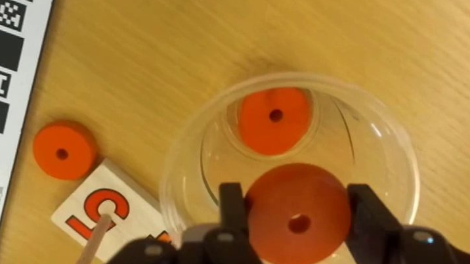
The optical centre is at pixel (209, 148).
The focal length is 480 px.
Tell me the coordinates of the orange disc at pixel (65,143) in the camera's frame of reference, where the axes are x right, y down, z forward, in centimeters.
[-8.4, -0.3, 28.2]
